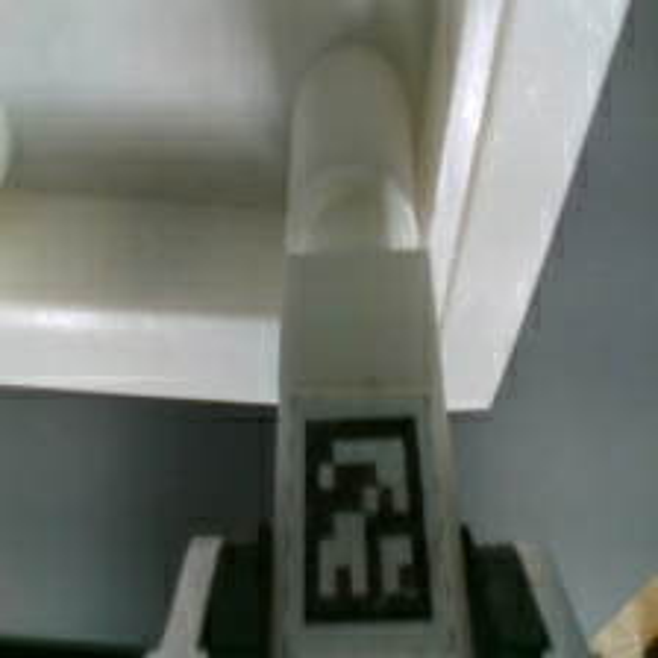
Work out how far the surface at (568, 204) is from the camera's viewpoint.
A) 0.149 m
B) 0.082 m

A

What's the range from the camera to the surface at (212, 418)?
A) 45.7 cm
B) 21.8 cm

B

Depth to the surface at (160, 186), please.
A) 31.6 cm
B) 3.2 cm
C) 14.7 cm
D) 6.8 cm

C

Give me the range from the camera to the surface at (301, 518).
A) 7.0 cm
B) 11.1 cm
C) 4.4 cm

A

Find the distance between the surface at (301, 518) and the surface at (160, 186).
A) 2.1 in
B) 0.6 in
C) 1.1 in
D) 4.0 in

D

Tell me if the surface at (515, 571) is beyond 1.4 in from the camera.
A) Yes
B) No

A

